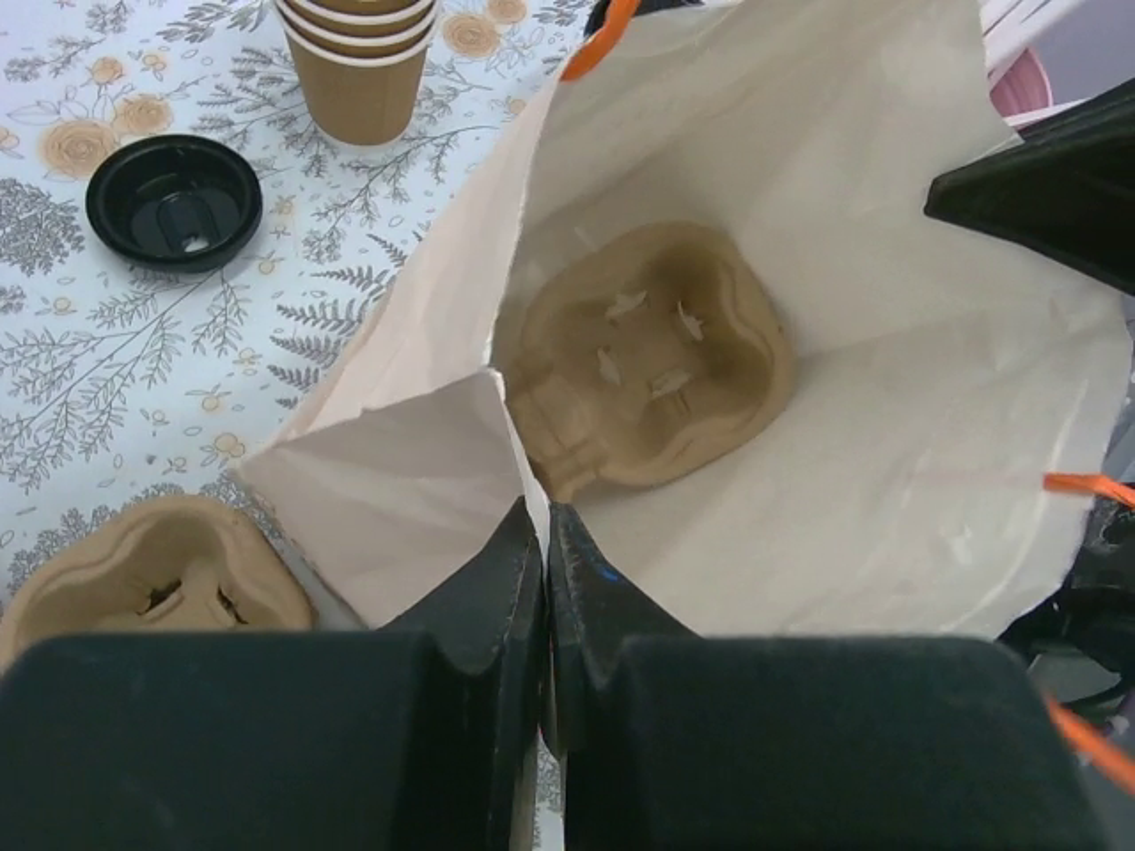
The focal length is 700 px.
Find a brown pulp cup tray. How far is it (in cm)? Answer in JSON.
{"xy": [657, 362], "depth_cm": 31.0}
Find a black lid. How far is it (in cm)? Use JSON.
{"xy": [174, 202], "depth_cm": 40.0}
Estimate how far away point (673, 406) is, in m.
0.303
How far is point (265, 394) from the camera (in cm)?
38.6
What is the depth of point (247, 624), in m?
0.323
